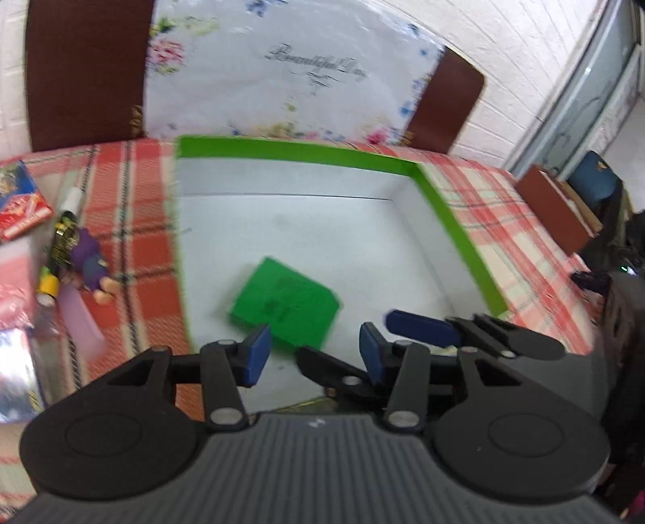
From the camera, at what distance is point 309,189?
32.9cm

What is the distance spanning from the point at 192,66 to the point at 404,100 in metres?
0.382

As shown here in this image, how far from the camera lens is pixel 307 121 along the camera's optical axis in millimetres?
446

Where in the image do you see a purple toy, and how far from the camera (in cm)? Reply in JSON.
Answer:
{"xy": [93, 266], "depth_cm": 17.6}

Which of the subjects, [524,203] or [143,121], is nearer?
[143,121]

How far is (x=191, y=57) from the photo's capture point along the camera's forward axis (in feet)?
0.924

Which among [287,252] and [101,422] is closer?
[101,422]

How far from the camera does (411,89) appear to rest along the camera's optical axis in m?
0.479

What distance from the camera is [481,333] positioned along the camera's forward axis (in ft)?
0.537

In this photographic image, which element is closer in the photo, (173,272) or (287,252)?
(173,272)

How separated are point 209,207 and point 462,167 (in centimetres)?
61.3

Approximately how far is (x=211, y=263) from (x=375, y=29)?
0.408 meters

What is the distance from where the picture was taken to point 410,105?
0.511m

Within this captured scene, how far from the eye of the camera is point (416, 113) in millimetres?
534

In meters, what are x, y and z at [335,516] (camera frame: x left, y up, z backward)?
(-0.003, -0.041, -0.035)

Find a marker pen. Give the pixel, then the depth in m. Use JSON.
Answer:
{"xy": [61, 242], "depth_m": 0.175}

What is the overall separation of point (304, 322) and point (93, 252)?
0.556 ft

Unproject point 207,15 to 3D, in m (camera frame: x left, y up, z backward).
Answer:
(0.123, 0.282, -0.246)

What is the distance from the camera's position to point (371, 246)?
324mm

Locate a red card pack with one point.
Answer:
[22, 206]
